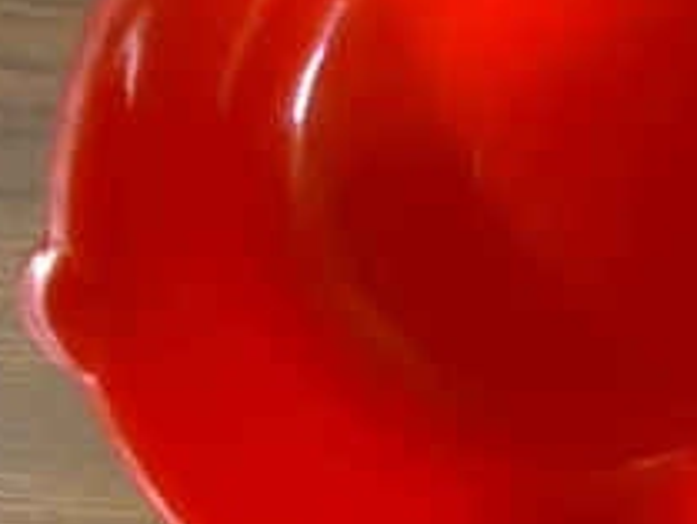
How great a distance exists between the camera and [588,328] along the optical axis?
9.7cm

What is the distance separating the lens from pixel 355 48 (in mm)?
92

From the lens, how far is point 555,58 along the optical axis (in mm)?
90

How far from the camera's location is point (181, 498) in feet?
0.27

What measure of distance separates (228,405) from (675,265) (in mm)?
40

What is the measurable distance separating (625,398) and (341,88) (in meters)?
0.04

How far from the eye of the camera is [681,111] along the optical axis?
90 millimetres

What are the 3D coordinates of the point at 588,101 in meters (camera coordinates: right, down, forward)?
(0.020, -0.014, 0.091)

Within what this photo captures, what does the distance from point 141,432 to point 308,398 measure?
0.63 inches

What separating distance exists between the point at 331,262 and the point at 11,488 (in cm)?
13.7

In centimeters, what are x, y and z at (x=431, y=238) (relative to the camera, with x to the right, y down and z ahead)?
(0.8, -0.2, 9.7)

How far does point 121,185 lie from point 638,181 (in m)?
0.04

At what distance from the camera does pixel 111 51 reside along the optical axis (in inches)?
3.11

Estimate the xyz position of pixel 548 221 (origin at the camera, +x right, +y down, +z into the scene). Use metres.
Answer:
(0.018, -0.004, 0.095)

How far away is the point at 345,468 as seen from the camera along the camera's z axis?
93 millimetres

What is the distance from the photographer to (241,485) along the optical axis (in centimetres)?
8.7

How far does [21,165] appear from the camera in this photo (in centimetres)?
19.4

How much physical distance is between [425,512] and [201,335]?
23mm
